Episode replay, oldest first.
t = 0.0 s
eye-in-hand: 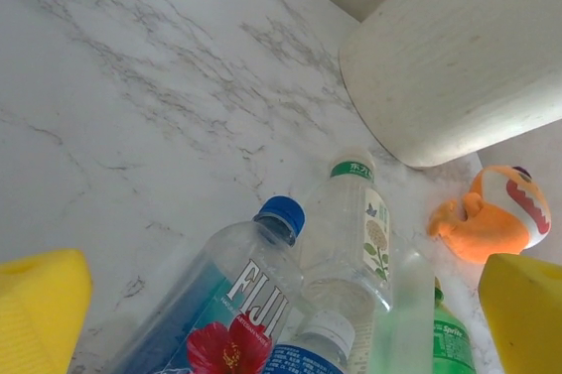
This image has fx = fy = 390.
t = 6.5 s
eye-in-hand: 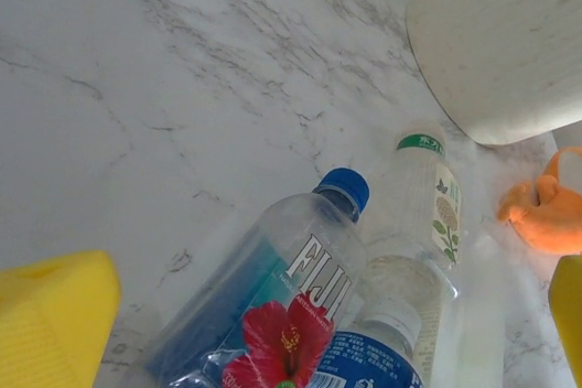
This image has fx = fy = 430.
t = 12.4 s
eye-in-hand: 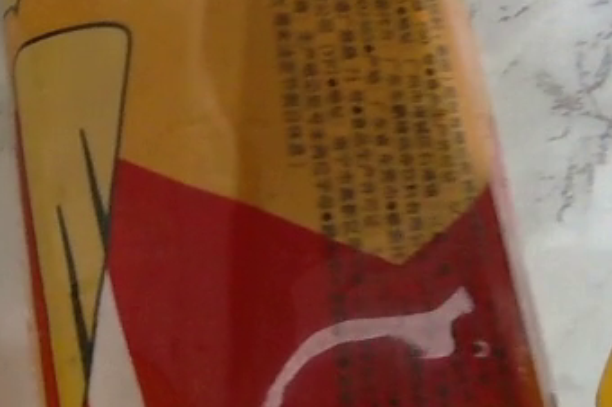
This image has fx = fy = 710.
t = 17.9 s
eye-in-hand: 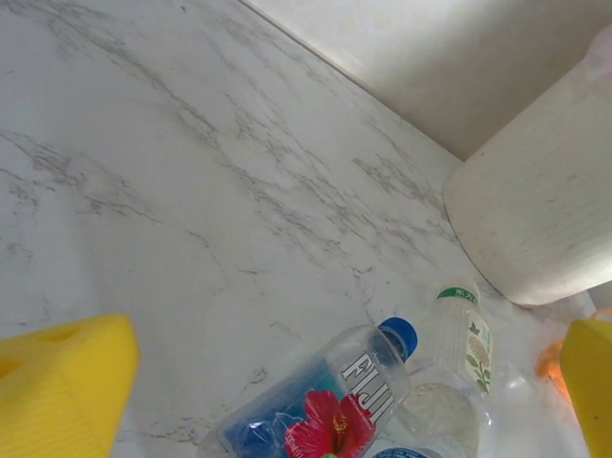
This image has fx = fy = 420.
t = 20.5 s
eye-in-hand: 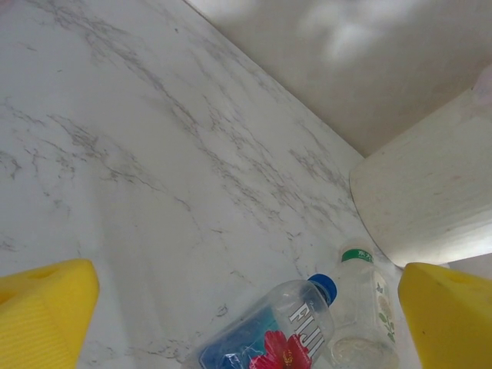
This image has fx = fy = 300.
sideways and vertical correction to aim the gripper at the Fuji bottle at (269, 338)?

0.014 m to the right, 0.112 m down

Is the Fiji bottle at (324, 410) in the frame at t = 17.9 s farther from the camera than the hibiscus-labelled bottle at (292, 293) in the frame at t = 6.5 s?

yes

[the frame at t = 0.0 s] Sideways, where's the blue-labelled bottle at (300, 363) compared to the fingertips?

0.008 m to the right

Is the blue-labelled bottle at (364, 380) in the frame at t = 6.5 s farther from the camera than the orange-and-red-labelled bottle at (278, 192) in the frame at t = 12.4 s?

yes

